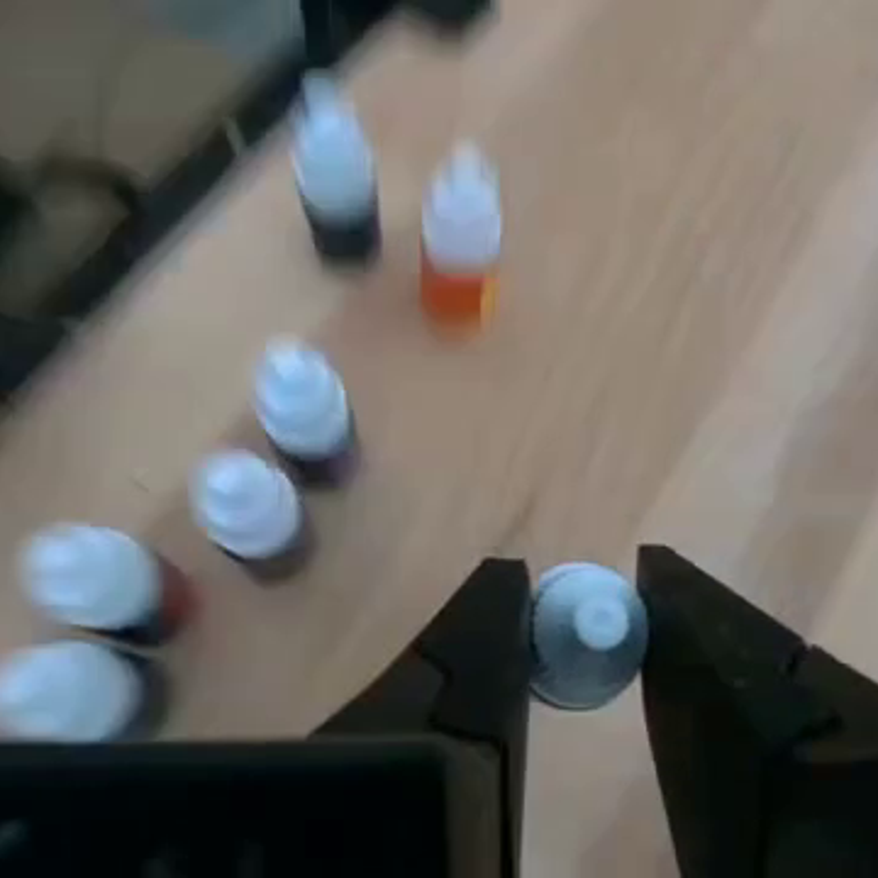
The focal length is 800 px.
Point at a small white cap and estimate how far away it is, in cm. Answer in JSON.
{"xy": [301, 398], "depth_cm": 14.6}
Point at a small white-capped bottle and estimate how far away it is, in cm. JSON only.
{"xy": [335, 157], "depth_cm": 17.0}
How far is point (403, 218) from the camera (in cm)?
21.0
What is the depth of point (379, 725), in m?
0.06
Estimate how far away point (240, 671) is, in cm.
16.6
